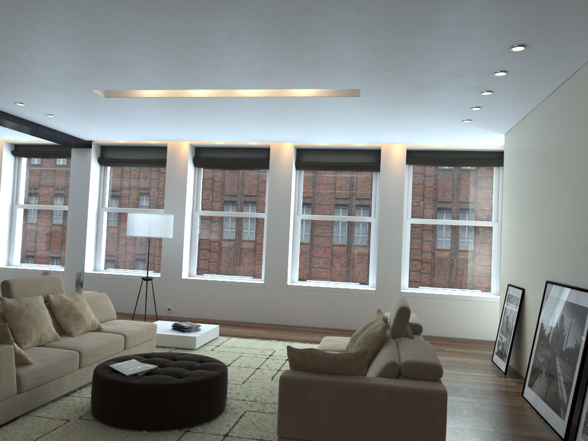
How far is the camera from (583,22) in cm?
348

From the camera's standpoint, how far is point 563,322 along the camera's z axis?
432cm

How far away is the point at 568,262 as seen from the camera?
444 cm

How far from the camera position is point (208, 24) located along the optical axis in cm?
381

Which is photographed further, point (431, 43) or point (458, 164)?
point (458, 164)

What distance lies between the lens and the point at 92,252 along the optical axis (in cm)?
929

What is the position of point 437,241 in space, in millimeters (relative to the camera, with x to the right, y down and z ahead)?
(2366, 345, 8376)

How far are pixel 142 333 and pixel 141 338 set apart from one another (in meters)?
0.06

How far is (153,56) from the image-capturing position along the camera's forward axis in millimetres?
4543

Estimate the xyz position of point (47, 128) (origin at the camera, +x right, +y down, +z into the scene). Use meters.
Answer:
(-3.83, -1.43, 7.92)

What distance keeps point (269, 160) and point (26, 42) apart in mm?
4839

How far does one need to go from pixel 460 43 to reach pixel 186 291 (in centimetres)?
626

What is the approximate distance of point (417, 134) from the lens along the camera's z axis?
286 inches

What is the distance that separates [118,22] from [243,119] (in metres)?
3.06

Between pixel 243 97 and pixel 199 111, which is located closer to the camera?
pixel 243 97

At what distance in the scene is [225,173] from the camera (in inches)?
358

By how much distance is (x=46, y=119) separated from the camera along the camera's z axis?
7.35 meters

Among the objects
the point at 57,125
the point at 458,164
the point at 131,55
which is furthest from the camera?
the point at 458,164

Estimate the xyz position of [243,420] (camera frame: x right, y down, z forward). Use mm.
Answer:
(-386, 1534, 3915)

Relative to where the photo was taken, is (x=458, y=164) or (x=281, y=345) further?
(x=458, y=164)

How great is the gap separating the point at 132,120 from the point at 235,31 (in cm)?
377

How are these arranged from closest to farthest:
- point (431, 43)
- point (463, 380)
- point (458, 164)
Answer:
point (431, 43)
point (463, 380)
point (458, 164)

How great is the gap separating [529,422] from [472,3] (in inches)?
130
